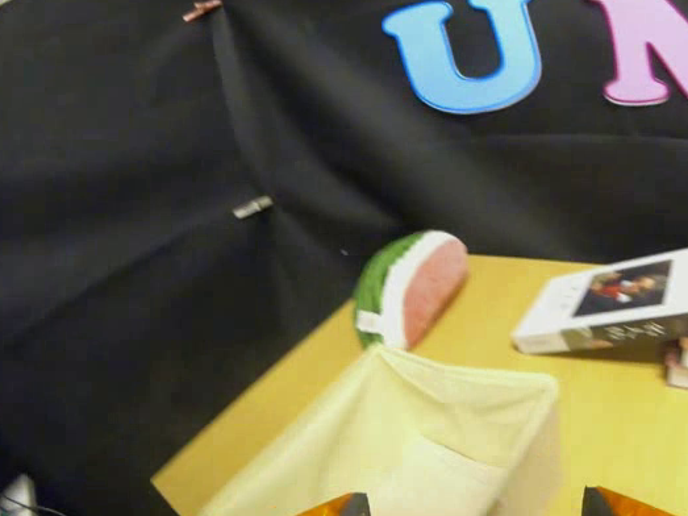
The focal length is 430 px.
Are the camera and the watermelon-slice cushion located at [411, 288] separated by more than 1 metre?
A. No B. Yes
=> A
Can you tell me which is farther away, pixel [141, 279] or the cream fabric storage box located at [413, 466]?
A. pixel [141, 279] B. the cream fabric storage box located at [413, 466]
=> A
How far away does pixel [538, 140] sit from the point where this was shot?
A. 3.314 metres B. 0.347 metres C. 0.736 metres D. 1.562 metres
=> C
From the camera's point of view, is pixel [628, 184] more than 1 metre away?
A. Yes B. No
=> B
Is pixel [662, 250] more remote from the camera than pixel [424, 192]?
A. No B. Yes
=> A
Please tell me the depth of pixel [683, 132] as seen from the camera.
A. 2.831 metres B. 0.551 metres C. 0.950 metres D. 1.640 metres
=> B
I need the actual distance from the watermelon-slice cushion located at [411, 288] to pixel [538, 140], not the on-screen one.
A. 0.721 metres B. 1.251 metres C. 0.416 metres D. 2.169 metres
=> C
